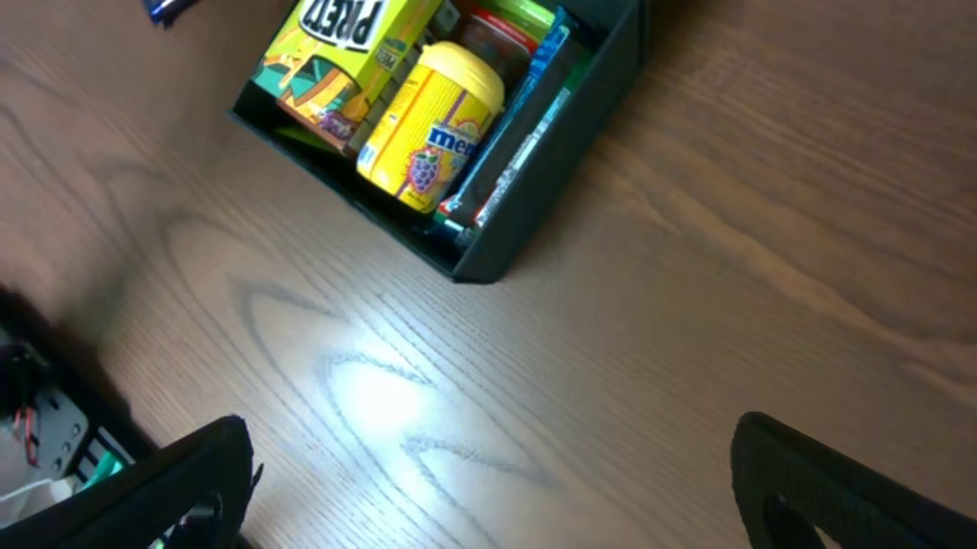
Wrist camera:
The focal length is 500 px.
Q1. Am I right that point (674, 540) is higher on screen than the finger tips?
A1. No.

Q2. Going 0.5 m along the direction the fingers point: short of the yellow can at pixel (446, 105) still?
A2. No.

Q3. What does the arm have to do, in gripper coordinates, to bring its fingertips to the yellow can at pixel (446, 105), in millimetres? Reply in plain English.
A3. The fingertips will meet the yellow can at pixel (446, 105) after a gripper-frame move of 23 mm to the left, 40 mm up and 221 mm forward.

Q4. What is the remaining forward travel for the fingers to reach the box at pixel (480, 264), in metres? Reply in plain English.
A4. In the pointing direction, the distance still to close between the jaws and the box at pixel (480, 264) is 0.198 m.

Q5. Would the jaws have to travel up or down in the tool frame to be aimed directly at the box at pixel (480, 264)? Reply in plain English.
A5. In the tool frame, pointing straight at the box at pixel (480, 264) requires the gripper to move down.

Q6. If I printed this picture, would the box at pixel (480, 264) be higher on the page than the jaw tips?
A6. Yes.

